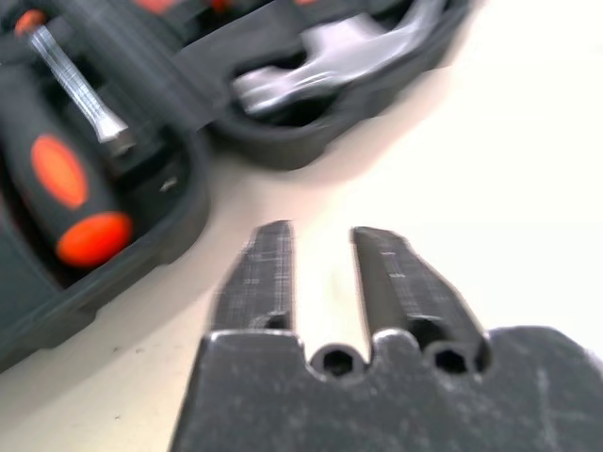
Seen from the camera, pixel (94, 278) lies at a depth of 0.11 metres.
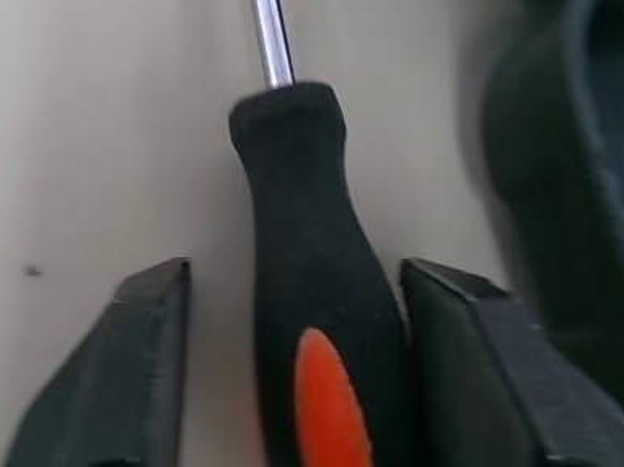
Seen from the camera, pixel (219, 433) lies at a depth of 0.09 metres.
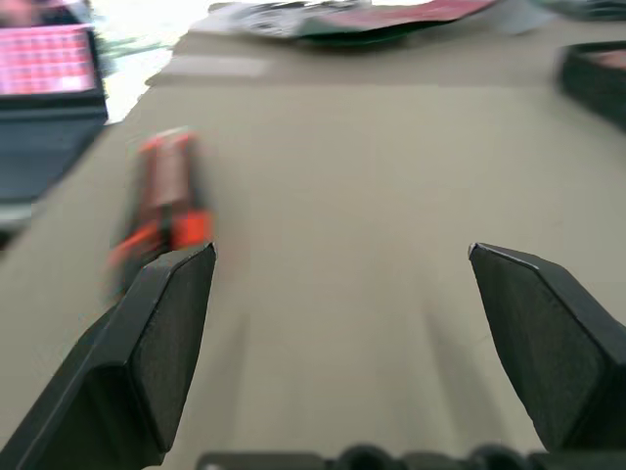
Seen from the camera, pixel (49, 82) lies at a depth of 0.69 metres.
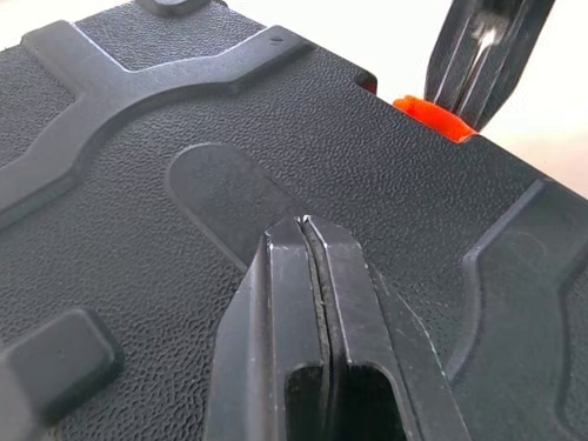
Seen from the camera, pixel (124, 259) lies at a depth of 0.12 metres.
